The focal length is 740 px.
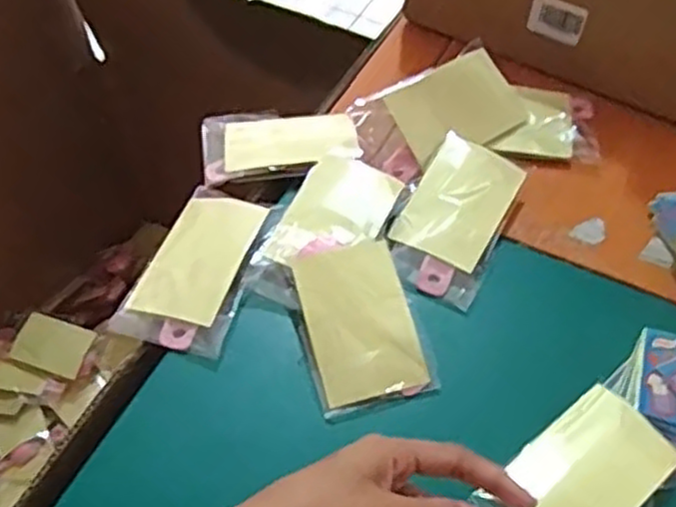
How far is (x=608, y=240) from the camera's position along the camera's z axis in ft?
1.621

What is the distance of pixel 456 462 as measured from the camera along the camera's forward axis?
341 mm

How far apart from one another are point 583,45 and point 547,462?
0.320 m

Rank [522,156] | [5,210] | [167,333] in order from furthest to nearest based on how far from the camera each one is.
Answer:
[5,210]
[522,156]
[167,333]

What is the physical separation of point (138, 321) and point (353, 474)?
186mm

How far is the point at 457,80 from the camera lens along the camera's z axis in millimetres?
531

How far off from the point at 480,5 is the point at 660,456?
35.5cm

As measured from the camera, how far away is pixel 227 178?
511 millimetres

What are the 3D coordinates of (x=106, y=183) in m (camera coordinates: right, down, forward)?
(-0.294, -0.086, 0.959)

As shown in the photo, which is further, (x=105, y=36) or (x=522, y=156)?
(x=105, y=36)

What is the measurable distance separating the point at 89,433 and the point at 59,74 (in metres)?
0.544

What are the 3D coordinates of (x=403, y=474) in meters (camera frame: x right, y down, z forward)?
(0.031, 0.105, 0.341)

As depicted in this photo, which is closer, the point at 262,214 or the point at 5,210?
the point at 262,214

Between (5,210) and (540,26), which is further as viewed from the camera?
(5,210)

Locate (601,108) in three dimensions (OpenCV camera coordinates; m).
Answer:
(0.196, -0.106, 0.559)

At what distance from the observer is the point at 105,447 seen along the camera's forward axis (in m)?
0.394

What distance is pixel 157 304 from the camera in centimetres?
44.8

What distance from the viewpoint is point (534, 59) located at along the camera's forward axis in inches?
22.83

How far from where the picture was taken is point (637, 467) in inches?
15.01

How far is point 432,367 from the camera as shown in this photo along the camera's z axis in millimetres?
428

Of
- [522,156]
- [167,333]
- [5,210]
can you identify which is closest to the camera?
[167,333]

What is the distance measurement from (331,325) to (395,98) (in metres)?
0.173
